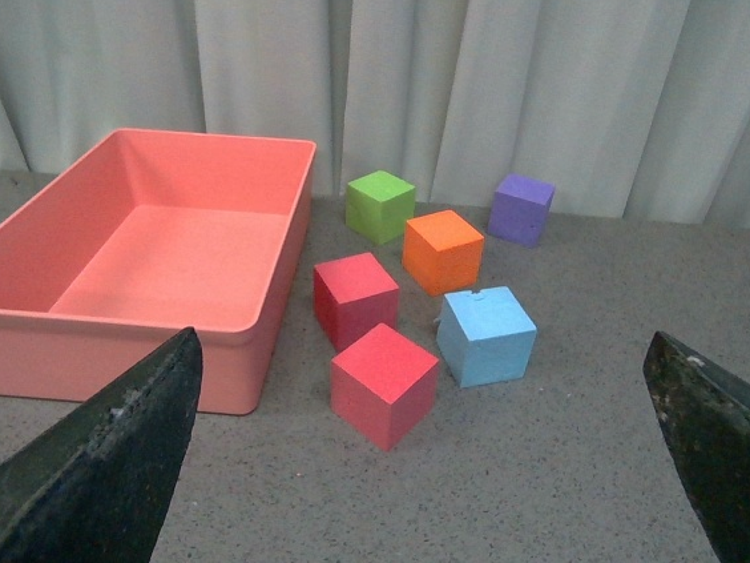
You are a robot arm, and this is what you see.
From where this photo was taken, how far away is the red cube near (x=384, y=375) in inches?

around 15.3 inches

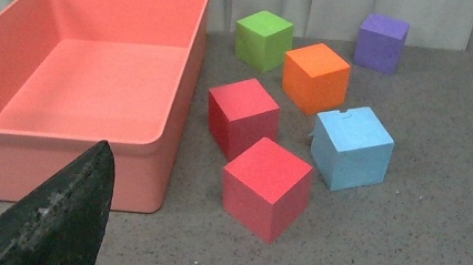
From where this photo was taken, how far away is the red cube near (x=267, y=181) in inches?

around 15.4 inches

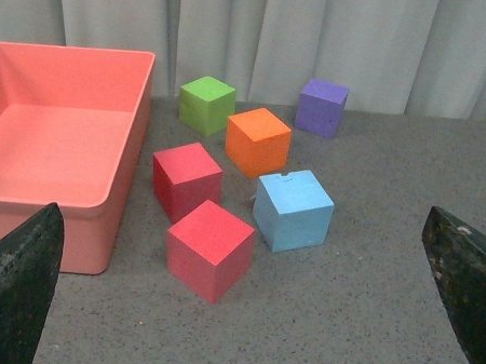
From where this photo was taken, how far away is the red cube near (x=208, y=242) in inches?

around 15.3 inches

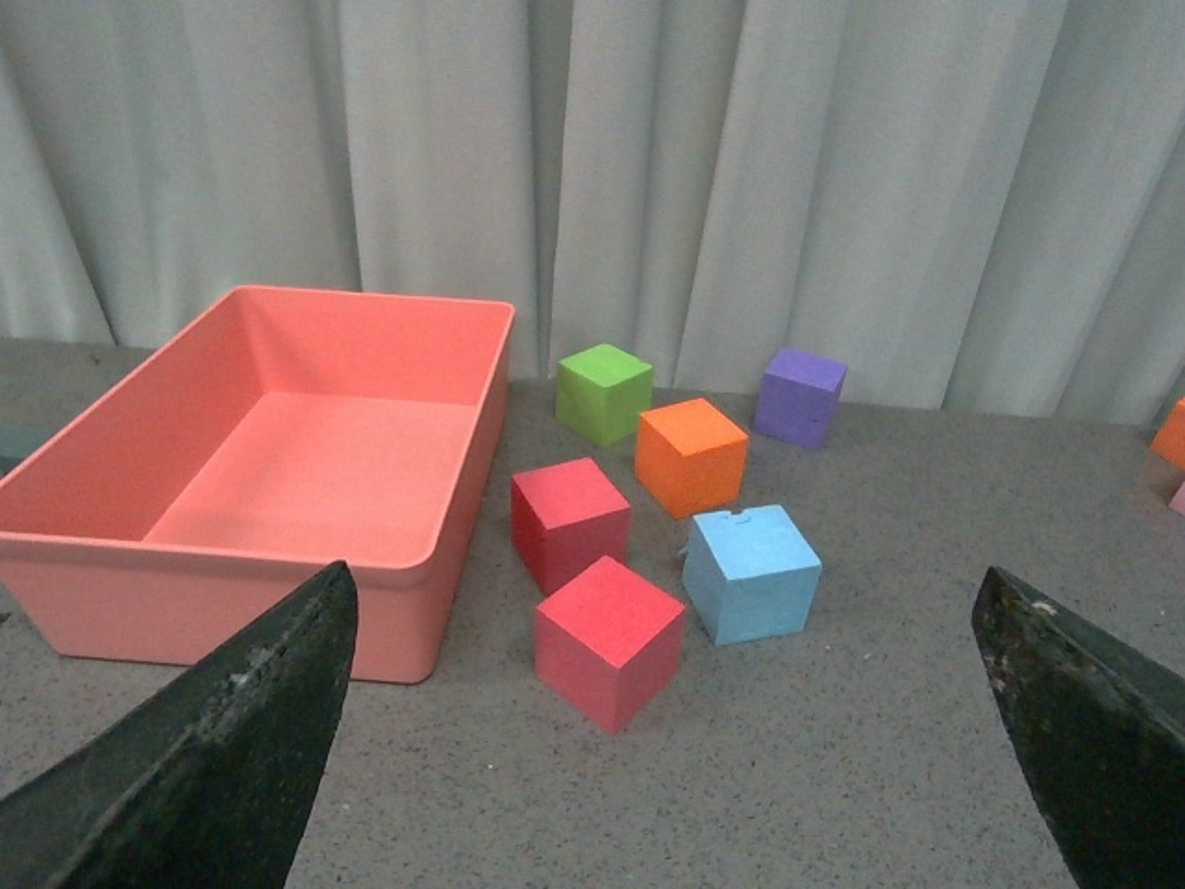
From where this photo was taken, how far away is the red cube near (x=611, y=628) in inches?

around 15.3 inches

